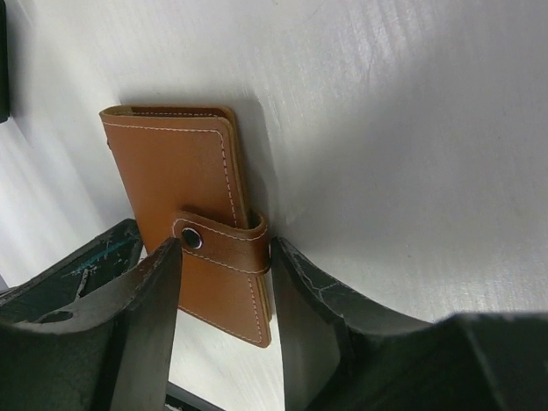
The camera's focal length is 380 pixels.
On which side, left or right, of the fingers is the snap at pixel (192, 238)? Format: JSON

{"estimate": "left"}

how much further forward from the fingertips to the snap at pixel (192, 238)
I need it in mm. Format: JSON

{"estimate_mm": 7}

